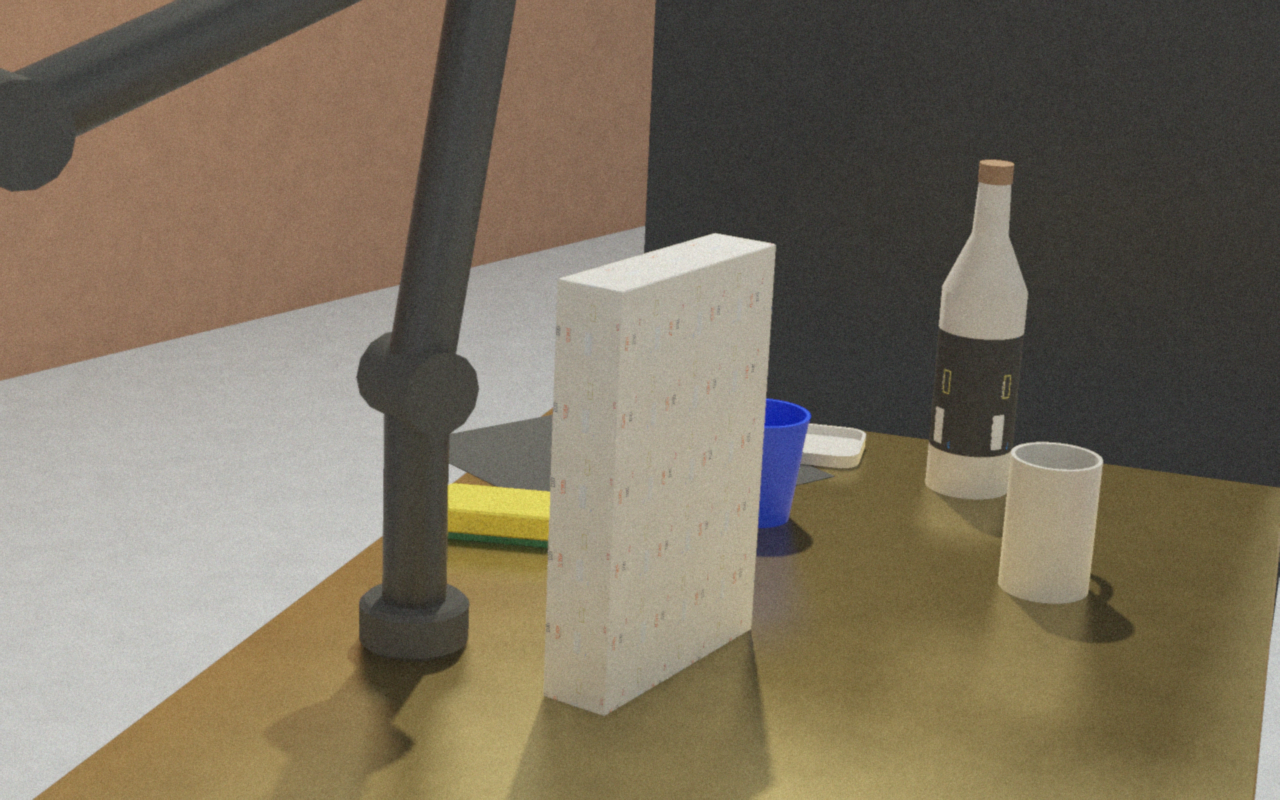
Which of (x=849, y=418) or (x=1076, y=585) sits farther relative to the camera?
(x=849, y=418)

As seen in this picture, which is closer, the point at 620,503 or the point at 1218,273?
the point at 620,503

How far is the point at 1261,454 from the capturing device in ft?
7.303

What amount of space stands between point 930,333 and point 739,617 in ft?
2.669

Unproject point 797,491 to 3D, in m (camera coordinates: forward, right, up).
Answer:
(1.898, 0.143, -0.083)

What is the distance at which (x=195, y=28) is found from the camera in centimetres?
121.1

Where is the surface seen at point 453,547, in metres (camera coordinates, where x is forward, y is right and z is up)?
(1.724, -0.153, -0.121)

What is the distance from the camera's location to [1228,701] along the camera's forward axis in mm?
1498

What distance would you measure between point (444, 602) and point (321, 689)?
0.385 feet

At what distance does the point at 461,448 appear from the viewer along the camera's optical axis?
197.1 centimetres

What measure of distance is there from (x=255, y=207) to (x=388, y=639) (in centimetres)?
362.9

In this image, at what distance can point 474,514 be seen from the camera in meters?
1.731

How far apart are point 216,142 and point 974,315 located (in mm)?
3299

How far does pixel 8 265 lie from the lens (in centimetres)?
444.3

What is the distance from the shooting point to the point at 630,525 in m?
1.407

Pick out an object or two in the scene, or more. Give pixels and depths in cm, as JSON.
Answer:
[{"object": "box", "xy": [655, 465], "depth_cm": 141.9}, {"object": "mug", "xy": [1050, 522], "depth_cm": 164.5}]

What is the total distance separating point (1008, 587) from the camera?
1679mm

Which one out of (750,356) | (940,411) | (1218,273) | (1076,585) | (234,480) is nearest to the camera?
(750,356)
